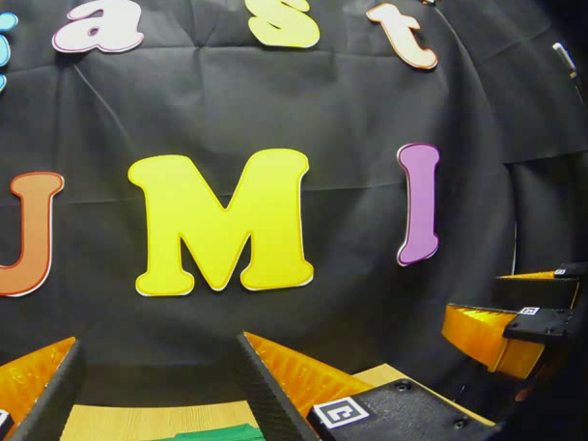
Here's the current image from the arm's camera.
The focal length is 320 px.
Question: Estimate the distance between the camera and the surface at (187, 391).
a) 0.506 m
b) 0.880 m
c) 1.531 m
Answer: a) 0.506 m

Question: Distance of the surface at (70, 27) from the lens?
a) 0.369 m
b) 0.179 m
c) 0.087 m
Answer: a) 0.369 m

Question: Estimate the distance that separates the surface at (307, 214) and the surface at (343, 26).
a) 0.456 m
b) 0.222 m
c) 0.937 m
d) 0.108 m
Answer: a) 0.456 m

